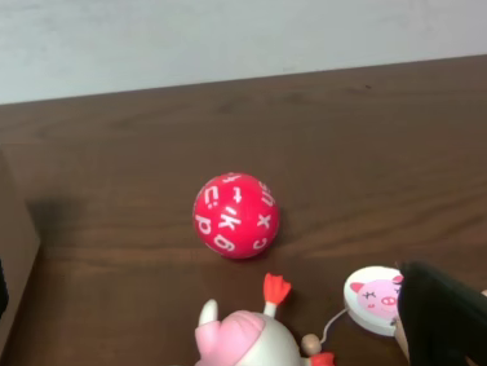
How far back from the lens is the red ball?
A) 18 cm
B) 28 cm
B)
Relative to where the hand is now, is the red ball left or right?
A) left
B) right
B)
